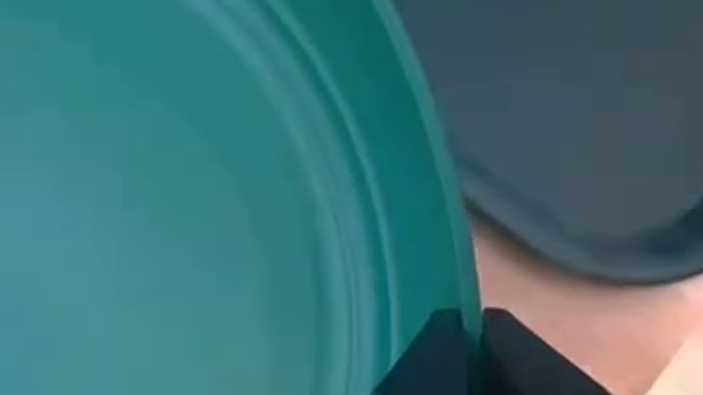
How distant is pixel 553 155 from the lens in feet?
0.83

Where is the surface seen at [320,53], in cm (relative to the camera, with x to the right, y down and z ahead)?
(-0.6, -2.8, 12.9)

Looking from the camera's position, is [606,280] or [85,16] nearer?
[85,16]

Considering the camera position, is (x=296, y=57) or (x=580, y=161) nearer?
(x=296, y=57)

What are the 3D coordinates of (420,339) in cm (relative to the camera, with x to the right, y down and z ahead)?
(1.0, 2.1, 9.1)

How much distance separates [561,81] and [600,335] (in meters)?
0.10

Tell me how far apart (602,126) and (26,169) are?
0.20 meters

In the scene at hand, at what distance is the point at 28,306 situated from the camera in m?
0.16

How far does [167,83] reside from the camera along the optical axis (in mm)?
147

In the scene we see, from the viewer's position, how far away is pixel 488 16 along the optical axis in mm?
271

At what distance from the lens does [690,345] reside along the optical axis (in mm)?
234

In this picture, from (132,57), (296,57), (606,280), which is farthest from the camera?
(606,280)

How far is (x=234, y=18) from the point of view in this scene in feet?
0.45

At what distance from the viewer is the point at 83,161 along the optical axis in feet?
0.52

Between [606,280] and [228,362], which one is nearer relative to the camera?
[228,362]

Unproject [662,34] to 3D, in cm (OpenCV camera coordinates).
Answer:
(12.8, -6.7, 25.6)

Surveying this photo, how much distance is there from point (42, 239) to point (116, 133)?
0.03m

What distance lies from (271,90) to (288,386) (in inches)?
2.43

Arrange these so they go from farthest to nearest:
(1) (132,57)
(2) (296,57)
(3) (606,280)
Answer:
(3) (606,280) → (1) (132,57) → (2) (296,57)

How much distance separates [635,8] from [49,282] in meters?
0.24

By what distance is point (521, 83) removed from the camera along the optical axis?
10.34 inches

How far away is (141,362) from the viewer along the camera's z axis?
147mm
